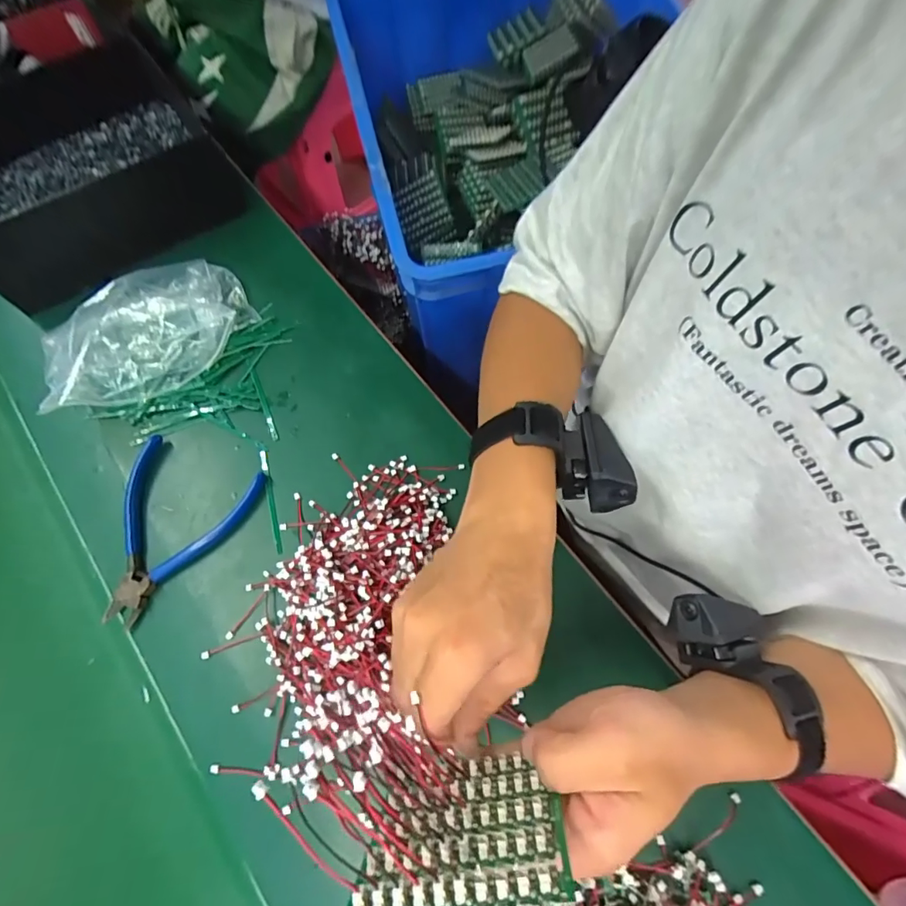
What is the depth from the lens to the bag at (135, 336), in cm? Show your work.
Edges: (39, 411), (251, 305)
Actual size across the line of sight ≈ 20.8 cm
Apparent size = √((251 − 39)² + (411 − 305)²) = 237 px
Focal length ≈ 480 px
Distance from the camera = focal length × actual size ÷ apparent size = 480 × 20.8 ÷ 237 = 42.1 cm
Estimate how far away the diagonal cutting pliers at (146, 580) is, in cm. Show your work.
Edges: (161, 435), (129, 630)
Actual size across the line of sight ≈ 15.4 cm
Apparent size = √((161 − 129)² + (630 − 435)²) = 198 px
Distance from the camera = focal length × actual size ÷ apparent size = 480 × 15.4 ÷ 198 = 37.3 cm
